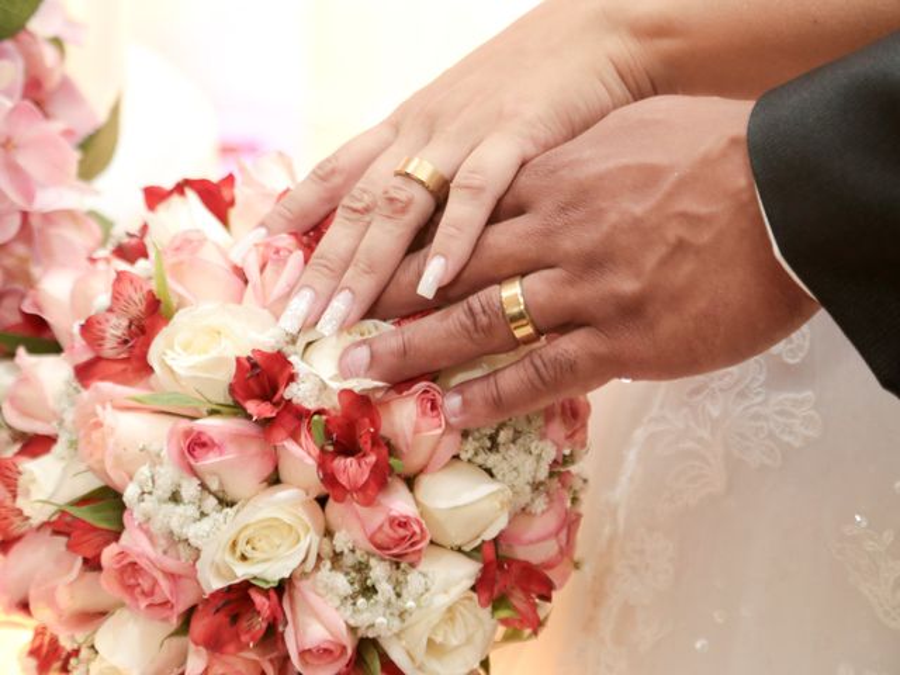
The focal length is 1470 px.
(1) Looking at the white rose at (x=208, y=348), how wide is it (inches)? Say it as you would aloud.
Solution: Two inches
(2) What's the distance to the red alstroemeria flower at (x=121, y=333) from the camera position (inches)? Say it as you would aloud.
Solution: Twenty-one inches
